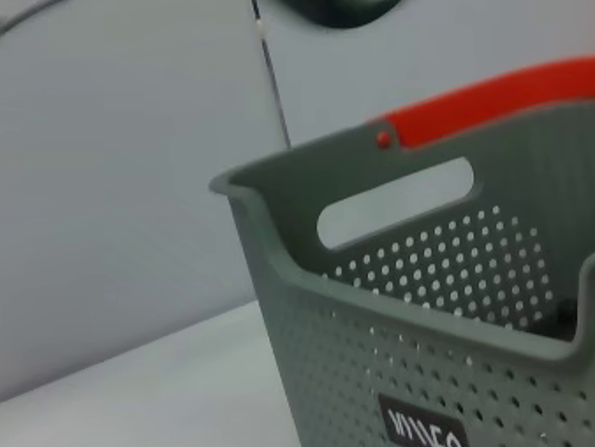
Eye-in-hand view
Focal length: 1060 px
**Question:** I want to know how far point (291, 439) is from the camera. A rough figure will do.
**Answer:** 69 cm

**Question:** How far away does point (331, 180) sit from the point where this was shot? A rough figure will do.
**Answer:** 60 cm

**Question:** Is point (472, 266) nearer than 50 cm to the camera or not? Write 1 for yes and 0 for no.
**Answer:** 0

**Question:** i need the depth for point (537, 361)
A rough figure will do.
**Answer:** 35 cm

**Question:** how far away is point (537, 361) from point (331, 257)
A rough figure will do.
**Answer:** 26 cm

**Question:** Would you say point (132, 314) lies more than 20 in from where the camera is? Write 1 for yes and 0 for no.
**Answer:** 1

